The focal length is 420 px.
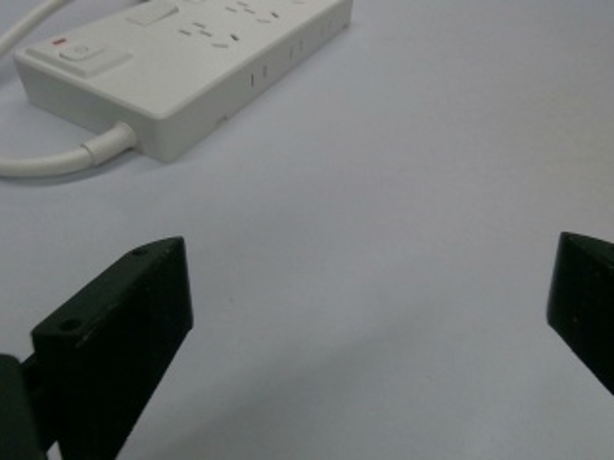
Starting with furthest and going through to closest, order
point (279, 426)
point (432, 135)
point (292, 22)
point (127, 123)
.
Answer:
point (292, 22)
point (432, 135)
point (127, 123)
point (279, 426)

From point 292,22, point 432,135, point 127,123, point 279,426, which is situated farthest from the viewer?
point 292,22

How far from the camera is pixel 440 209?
0.635 feet

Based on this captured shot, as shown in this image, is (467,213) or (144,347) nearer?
(144,347)

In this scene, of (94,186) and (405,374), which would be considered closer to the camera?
(405,374)

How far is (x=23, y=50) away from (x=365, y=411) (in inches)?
8.37

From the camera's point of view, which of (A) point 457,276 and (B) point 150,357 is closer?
(B) point 150,357

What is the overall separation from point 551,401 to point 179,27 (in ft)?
0.812

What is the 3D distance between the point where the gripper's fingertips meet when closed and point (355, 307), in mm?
44

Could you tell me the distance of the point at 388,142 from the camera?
0.742 ft

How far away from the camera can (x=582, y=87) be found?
1.001 feet

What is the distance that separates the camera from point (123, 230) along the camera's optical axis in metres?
0.165

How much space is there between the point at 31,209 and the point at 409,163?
17.0 centimetres

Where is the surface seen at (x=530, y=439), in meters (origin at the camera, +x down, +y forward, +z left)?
(0.065, 0.125, -0.070)

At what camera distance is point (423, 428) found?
0.409 ft

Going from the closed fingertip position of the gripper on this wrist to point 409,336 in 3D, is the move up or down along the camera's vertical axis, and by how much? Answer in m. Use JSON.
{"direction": "down", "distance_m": 0.030}

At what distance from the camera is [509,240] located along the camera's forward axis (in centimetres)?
18.5

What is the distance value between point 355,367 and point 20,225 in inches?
5.35

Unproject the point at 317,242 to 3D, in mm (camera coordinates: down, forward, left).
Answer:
(5, 171, -5)

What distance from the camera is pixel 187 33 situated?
9.01 inches

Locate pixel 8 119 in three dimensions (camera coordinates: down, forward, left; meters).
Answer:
(-0.052, 0.202, 0.141)

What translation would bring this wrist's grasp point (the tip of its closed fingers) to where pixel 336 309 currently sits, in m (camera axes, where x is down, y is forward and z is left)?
(0.021, 0.038, 0.004)

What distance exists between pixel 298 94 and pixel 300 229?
0.109m

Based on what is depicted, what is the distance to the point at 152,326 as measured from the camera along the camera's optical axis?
0.265 feet

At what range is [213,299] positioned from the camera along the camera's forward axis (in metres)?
0.148

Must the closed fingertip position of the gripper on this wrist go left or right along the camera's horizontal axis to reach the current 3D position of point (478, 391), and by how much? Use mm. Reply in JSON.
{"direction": "right", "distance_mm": 42}
